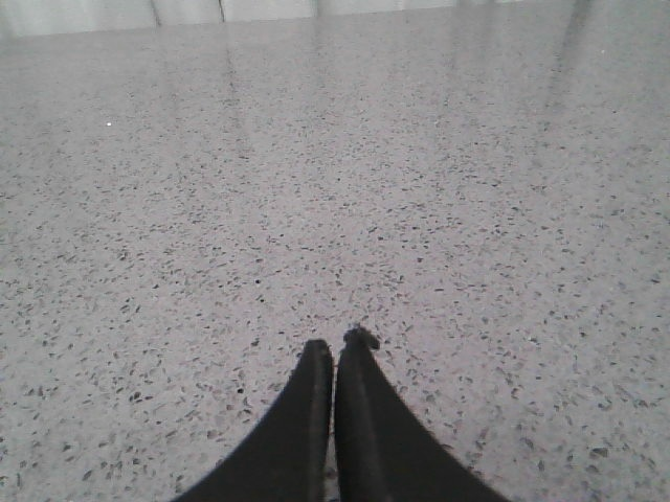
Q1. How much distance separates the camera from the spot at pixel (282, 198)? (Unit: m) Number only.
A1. 0.260

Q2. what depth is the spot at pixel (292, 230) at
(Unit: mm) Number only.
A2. 236

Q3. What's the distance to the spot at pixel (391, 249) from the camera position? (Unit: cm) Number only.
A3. 22.0

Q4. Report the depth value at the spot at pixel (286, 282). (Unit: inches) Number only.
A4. 8.1

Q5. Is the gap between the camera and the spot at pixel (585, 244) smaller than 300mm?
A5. Yes.

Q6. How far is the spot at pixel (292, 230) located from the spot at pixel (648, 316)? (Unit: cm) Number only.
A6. 14.2

